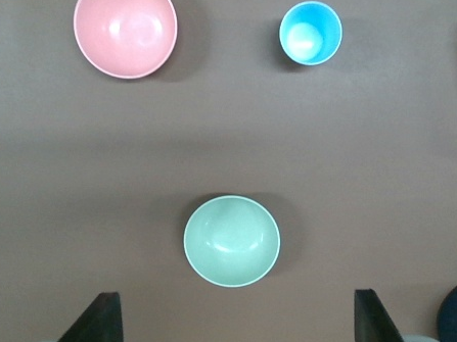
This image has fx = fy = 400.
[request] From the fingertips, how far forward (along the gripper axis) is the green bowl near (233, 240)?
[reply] Approximately 425 mm.
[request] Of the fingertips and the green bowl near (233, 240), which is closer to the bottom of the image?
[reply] The fingertips.
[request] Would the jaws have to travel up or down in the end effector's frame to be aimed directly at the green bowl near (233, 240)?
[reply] Down.
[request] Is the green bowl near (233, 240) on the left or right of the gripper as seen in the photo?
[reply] left
